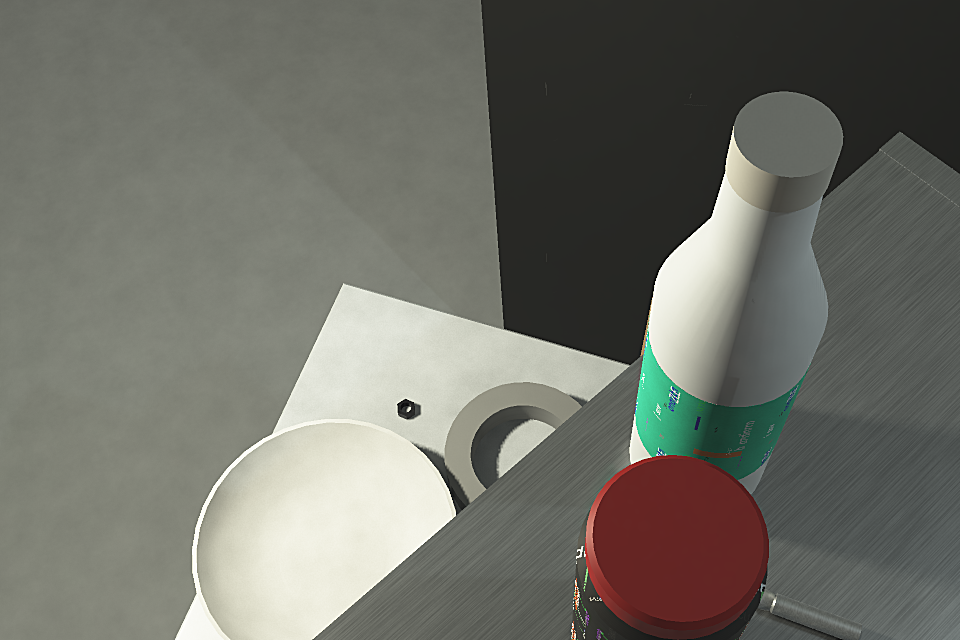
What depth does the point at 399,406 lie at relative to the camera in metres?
0.886

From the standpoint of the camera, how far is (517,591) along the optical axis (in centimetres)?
49.9

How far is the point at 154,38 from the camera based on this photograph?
86.96 inches

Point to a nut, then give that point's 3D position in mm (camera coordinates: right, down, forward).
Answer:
(404, 404), at (-58, 65, 891)

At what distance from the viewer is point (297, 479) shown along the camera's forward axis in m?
0.856

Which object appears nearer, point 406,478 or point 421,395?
point 406,478

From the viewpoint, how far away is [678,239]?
54.27 inches

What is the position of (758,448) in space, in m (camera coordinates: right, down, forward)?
(0.108, 0.050, 0.453)

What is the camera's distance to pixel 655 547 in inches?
13.88

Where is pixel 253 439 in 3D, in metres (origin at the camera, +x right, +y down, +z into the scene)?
(-0.349, 0.184, 1.793)

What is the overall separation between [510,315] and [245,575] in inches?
35.81

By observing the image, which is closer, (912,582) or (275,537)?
(912,582)

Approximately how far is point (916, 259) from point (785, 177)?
283 mm

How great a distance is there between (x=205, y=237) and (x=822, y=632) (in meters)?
1.638

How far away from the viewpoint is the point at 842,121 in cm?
111.6

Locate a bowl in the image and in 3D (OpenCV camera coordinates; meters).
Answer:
(311, 527), at (-0.122, 0.151, 0.846)

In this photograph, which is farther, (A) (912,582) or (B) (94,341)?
(B) (94,341)

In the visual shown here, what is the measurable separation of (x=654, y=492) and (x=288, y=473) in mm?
533

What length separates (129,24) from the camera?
223.0cm
